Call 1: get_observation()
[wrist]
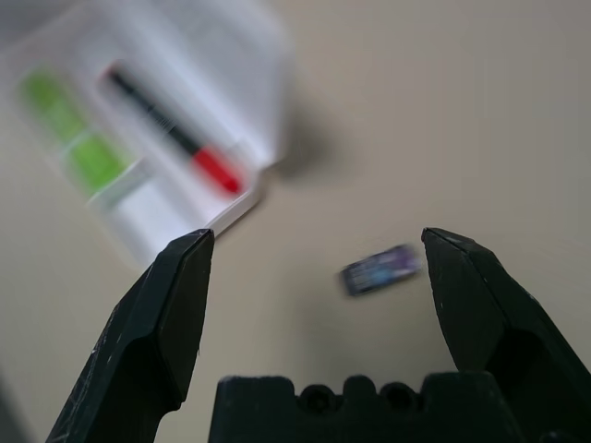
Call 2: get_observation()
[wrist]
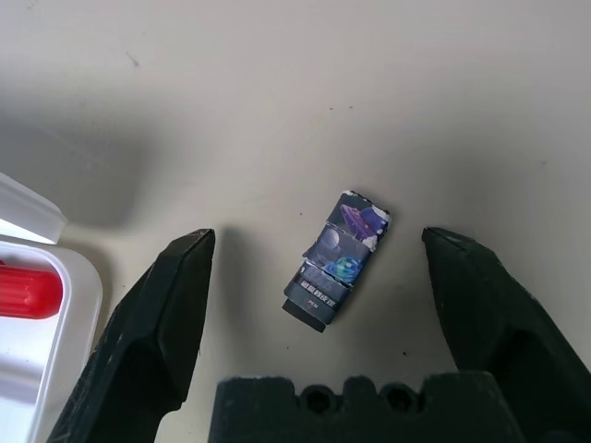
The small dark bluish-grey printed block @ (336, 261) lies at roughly 11 centimeters from the camera.
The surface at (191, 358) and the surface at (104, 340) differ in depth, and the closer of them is the surface at (104, 340).
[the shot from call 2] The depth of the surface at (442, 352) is 11 centimeters.
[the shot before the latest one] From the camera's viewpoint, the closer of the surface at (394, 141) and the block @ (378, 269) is the block @ (378, 269).
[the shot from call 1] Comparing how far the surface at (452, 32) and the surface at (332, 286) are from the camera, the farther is the surface at (452, 32).
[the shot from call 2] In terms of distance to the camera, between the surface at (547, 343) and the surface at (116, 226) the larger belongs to the surface at (116, 226).
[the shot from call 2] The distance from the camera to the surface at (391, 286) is 12 centimeters.
